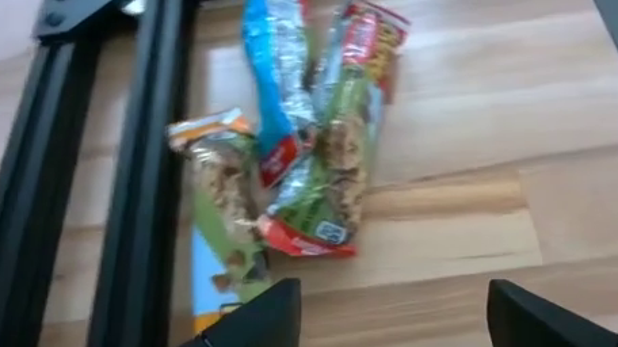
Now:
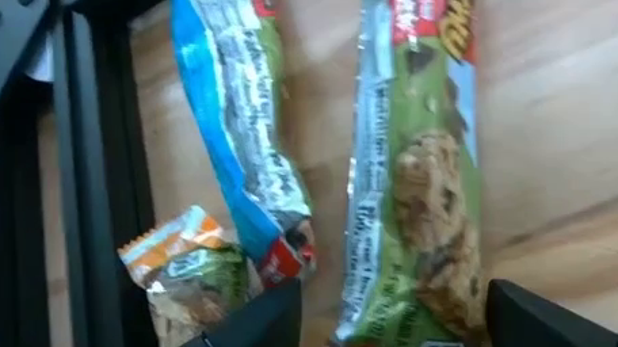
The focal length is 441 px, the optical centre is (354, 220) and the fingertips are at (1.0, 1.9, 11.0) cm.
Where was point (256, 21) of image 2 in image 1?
[301, 23]
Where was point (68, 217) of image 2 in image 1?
[132, 105]
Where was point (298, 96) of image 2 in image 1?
[313, 69]
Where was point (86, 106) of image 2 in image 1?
[165, 37]
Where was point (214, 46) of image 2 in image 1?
[275, 26]
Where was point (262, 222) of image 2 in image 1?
[282, 123]
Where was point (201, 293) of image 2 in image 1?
[230, 153]
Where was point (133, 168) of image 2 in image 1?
[182, 86]
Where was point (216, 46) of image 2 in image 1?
[275, 27]
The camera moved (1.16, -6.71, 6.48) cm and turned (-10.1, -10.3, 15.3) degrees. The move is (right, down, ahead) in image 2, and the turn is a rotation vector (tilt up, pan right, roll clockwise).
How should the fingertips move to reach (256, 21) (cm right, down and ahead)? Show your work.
In image 1: (301, 23)
Lens distortion: small
Corrected for the turn = (301, 23) rotated by (10.1, 10.3, -15.3) degrees = (313, -61)
Disparity in y = -61 - 21 = -82 px
Pixels from centre = -61 - 220 = -281 px
Depth = (focal length × move down - pixels from centre × move ahead) / disparity = (441 × (-6.71) - (-281) × 6.48) / (-82) = (-2959.11 - (-1820.88)) / (-82) = -1138.23 / (-82) = 13.9 cm
Right of the camera = (x - centre x) × depth / focal length = (256 - 354) × 13.9 / 441 = -3.1 cm
Down from the camera = (y - centre y) × depth / focal length = (21 - 220) × 13.9 / 441 = -6.3 cm
Offset = (right, down, depth) - fingertips = (-3.1, -6.3, 13.9) - (1.0, 1.9, 11.0) = (-4.1, -8.2, 2.9) cm
Is that point where the fingertips would close? no
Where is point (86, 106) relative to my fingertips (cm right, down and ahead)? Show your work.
In image 1: (165, 37)
Lens distortion: small
Corrected for the turn = (165, 37) rotated by (10.1, 10.3, -15.3) degrees = (190, 5)
Disparity in x = 190 - 86 = 104 px
Pixels from centre = 190 - 354 = -164 px
Depth = (focal length × move right - pixels from centre × move ahead) / disparity = (441 × 1.16 - (-164) × 6.48) / 104 = (511.56 - (-1062.72)) / 104 = 1574.28 / 104 = 15.1 cm
Right of the camera ≈ -9.3 cm
Down from the camera ≈ -4.0 cm
Offset = (right, down, depth) - fingertips = (-9.3, -4.0, 15.1) - (1.0, 1.9, 11.0) = (-10.3, -5.9, 4.1) cm
Is that point where the fingertips would close? no
